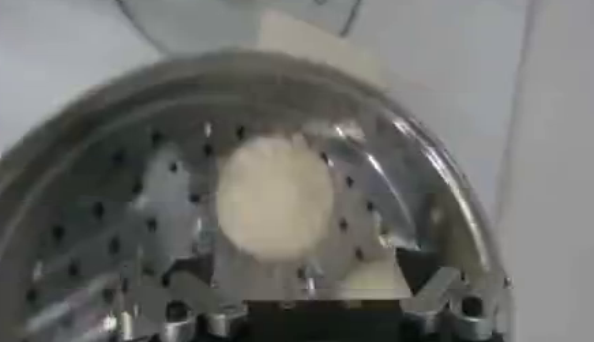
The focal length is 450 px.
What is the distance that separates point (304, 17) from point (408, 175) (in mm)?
255

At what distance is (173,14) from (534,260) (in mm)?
454

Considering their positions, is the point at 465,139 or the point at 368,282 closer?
the point at 368,282

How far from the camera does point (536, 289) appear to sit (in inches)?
18.53

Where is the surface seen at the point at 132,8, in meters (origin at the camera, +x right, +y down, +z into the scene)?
(-0.158, -0.156, 0.416)

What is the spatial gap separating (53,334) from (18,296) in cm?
2.8

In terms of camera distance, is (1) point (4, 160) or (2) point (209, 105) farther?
(2) point (209, 105)

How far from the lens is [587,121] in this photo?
46.5 cm

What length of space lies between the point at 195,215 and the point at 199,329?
0.497ft

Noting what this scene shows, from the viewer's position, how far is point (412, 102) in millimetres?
510

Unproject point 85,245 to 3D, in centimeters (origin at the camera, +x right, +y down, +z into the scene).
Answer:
(-12.1, 4.3, 25.2)

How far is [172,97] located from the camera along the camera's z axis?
10.34 inches

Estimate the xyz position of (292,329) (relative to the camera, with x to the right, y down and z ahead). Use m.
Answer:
(-0.001, 0.045, 0.128)

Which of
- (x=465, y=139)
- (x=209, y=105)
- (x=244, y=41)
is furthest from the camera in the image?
(x=465, y=139)

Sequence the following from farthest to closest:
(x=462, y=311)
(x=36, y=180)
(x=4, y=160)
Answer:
(x=36, y=180)
(x=4, y=160)
(x=462, y=311)

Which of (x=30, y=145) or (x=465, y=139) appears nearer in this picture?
(x=30, y=145)

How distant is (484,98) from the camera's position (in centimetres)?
54.4

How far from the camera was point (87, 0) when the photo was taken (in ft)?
1.338

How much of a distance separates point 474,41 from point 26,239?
51.8cm

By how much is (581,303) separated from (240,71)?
1.301 ft

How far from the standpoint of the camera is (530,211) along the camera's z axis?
502 mm

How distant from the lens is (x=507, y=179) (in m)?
0.541

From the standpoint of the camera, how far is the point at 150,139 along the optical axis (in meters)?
0.269
